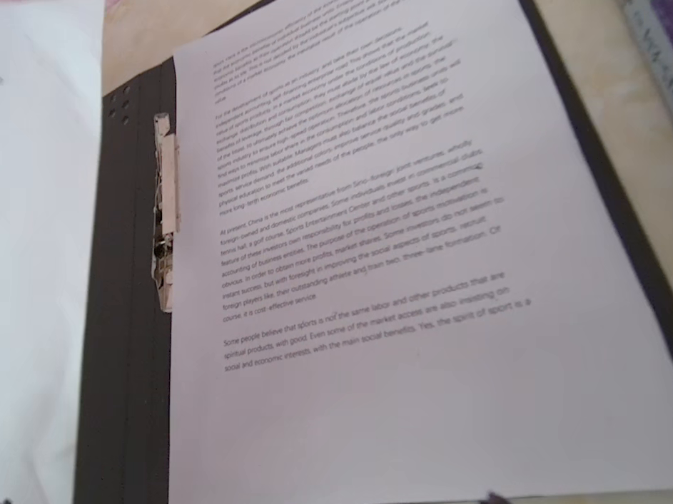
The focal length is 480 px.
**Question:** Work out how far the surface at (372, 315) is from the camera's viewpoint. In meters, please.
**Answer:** 0.227 m from the camera.

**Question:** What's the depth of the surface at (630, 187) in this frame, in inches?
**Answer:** Its depth is about 8.4 in.

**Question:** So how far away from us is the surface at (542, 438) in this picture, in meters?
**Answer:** Roughly 0.190 m from the viewpoint.

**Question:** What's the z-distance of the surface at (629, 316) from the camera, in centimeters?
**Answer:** Its depth is about 19.5 cm.

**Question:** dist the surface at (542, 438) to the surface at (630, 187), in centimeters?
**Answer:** Best guess: 9.6 cm.

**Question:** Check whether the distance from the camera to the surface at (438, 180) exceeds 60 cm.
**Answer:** no

